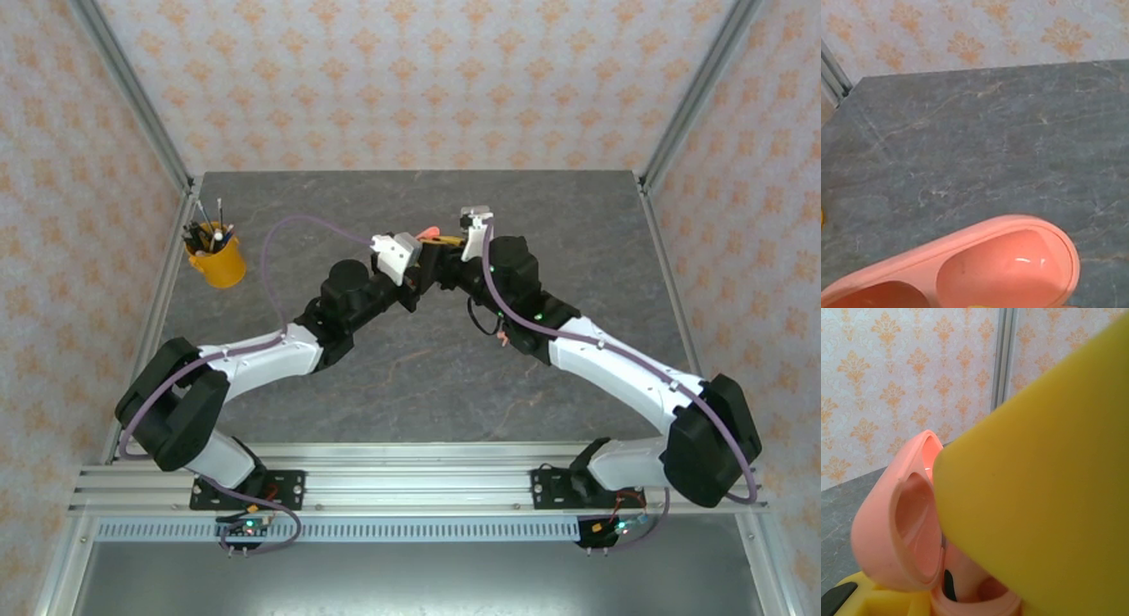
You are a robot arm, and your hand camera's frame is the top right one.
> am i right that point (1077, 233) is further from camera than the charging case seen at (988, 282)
yes
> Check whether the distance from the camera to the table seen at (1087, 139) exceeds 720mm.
no
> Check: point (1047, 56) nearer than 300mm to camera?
no
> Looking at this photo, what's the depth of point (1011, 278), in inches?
4.2in
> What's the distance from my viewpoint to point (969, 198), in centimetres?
51.4cm
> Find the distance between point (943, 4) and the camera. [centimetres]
62.8cm
